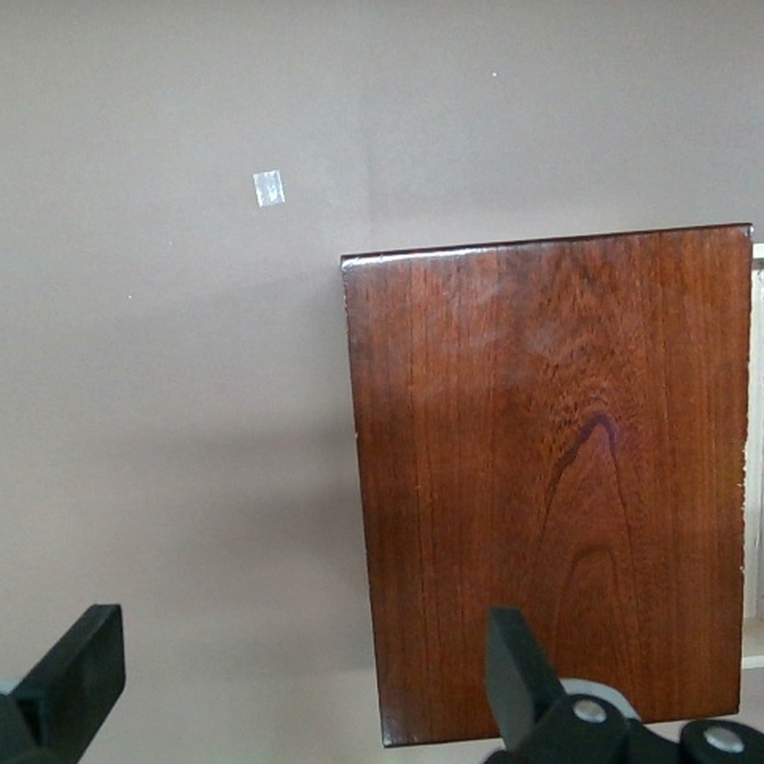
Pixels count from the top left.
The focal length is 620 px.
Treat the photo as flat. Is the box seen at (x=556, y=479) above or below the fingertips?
Above.
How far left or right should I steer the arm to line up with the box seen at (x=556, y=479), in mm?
Right 148 mm.
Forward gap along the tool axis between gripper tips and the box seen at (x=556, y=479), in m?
0.239 m.
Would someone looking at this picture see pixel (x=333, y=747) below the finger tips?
Yes.
